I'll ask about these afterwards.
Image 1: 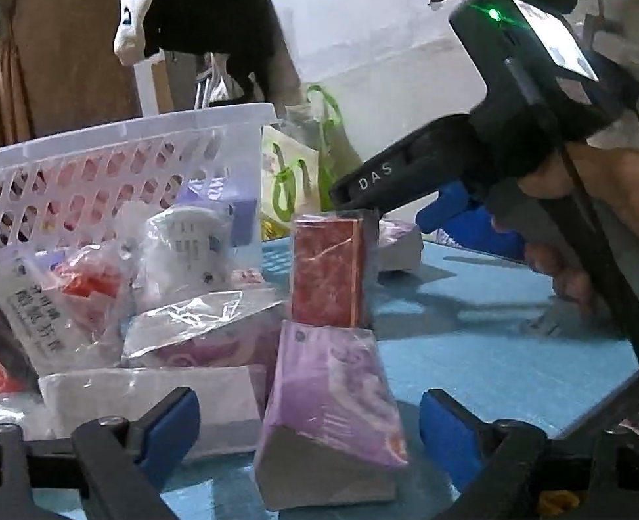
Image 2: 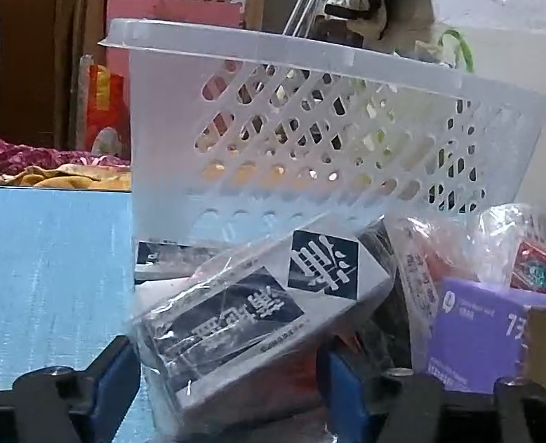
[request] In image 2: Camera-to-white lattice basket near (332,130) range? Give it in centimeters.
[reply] 26.5 cm
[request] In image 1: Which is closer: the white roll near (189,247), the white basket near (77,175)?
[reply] the white roll
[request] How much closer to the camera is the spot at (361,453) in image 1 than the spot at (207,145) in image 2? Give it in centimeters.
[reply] 13.5 cm
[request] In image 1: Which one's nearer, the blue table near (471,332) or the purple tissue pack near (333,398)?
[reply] the purple tissue pack
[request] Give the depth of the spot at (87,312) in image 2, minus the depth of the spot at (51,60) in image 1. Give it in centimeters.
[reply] -219.2 cm
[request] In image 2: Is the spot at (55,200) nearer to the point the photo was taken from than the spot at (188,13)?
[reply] yes
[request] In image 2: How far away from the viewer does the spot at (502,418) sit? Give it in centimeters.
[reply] 8.4 cm
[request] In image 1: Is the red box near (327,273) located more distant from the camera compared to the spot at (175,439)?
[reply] yes
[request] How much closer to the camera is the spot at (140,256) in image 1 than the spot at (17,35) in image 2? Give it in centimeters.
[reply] 180.1 cm
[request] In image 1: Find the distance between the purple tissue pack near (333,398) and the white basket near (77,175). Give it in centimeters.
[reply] 23.1 cm
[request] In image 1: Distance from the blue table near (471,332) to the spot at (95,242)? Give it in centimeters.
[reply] 23.5 cm
